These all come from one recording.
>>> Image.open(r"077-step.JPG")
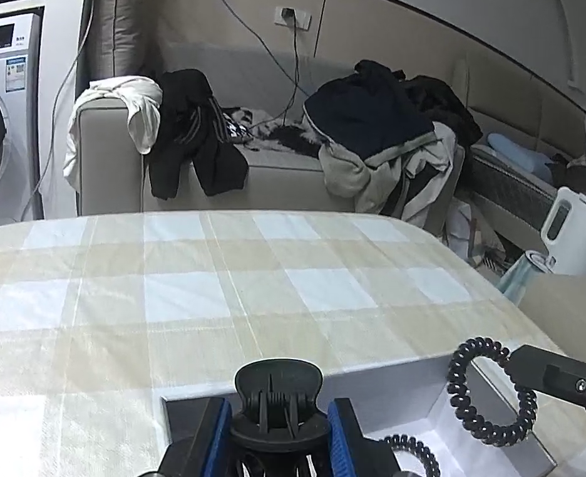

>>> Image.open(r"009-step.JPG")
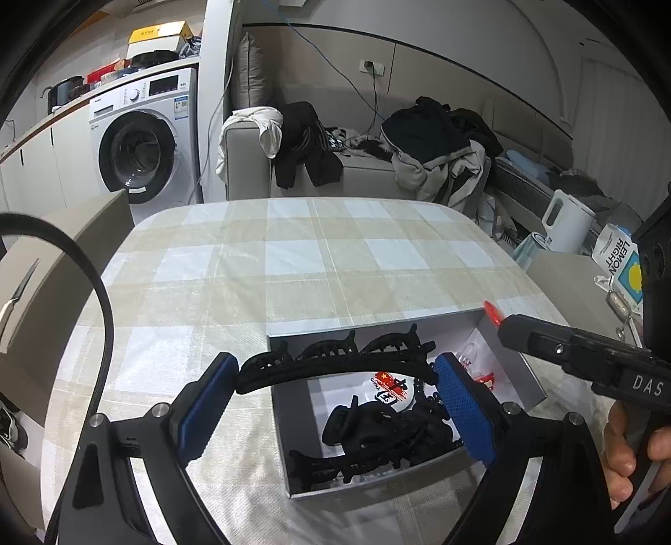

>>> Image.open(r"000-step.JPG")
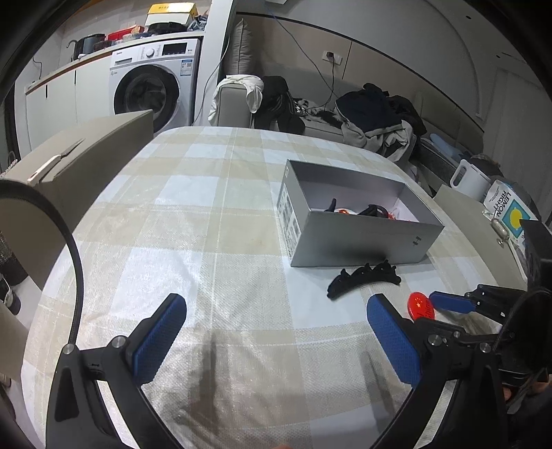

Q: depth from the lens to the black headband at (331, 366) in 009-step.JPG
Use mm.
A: approximately 104mm
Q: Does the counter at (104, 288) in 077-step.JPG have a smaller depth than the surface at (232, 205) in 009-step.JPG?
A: yes
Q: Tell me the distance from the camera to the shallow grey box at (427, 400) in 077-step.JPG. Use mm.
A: approximately 228mm
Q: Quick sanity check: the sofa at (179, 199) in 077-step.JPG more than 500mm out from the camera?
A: yes
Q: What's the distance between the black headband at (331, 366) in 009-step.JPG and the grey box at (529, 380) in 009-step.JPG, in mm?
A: approximately 158mm
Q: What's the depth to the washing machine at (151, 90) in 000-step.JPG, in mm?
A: approximately 925mm
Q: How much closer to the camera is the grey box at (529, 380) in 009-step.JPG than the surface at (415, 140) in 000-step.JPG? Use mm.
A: 1038mm
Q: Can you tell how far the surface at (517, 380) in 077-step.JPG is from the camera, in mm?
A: approximately 146mm
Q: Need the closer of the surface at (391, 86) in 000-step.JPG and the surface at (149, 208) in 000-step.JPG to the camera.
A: the surface at (149, 208) in 000-step.JPG
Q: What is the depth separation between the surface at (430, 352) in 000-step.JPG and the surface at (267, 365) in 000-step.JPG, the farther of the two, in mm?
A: approximately 72mm
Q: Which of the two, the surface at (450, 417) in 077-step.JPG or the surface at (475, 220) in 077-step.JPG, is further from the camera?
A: the surface at (475, 220) in 077-step.JPG
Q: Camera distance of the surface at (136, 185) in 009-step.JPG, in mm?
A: approximately 896mm
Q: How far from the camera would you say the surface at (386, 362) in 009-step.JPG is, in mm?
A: approximately 107mm
